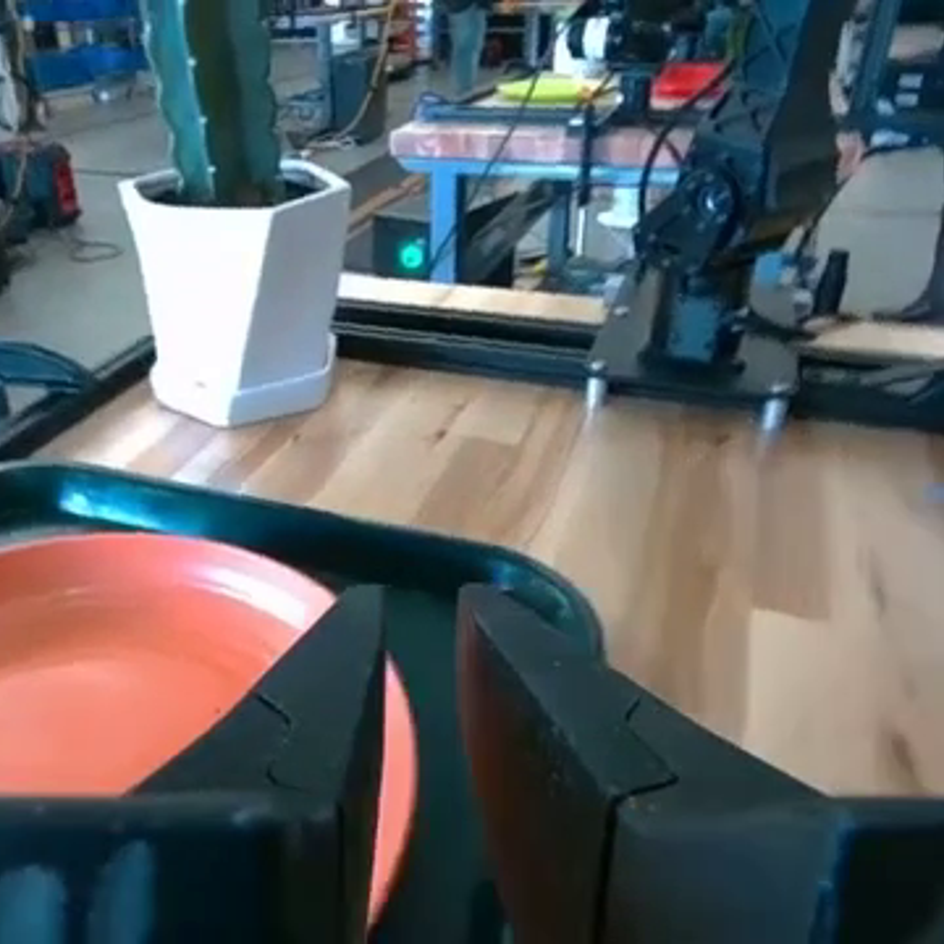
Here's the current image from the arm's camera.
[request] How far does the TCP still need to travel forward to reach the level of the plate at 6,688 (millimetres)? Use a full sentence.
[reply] Depth-wise, along the approach, the plate at 6,688 lies in front of the fingers by 193 millimetres.
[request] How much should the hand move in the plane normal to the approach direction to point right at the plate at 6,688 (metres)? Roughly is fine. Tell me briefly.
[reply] It's 0.15 metres to the left and 0.14 metres down.
